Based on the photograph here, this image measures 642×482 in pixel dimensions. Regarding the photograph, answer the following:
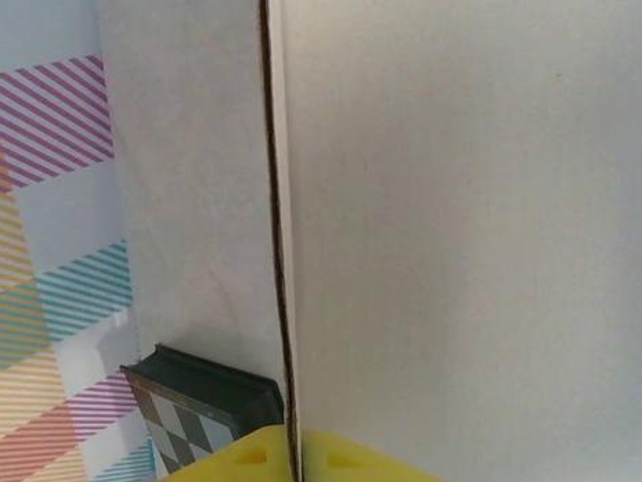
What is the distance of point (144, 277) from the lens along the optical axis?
48.0 centimetres

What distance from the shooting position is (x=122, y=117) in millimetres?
393

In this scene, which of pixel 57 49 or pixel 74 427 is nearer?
pixel 57 49

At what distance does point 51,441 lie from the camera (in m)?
0.569

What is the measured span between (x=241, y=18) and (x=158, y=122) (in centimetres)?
11.8

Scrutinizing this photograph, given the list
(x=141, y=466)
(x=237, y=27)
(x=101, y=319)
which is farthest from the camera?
(x=141, y=466)

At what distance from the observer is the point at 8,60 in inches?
13.58

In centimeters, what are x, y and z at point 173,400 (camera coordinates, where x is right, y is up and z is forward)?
(-12.2, -13.2, 43.9)

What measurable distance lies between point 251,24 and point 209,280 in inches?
7.75

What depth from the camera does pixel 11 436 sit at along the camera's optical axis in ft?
1.697

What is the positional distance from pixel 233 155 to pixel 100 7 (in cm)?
14.3

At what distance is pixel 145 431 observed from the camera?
2.286 feet

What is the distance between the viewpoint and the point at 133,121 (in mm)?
384

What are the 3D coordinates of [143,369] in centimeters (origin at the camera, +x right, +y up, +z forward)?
(-16.2, -11.7, 48.4)

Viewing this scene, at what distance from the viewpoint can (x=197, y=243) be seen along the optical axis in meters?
0.395

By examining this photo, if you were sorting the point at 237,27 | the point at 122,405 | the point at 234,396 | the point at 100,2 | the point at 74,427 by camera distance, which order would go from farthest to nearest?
the point at 122,405 > the point at 74,427 > the point at 234,396 > the point at 100,2 > the point at 237,27

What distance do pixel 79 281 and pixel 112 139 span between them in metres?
0.147

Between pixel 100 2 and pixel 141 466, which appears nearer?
pixel 100 2

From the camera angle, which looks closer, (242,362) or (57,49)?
(57,49)

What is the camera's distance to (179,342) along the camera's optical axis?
0.487 m

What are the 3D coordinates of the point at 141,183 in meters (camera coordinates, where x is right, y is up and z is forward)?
(-0.139, 0.044, 0.414)

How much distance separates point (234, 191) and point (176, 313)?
0.174m

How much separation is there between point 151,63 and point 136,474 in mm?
609
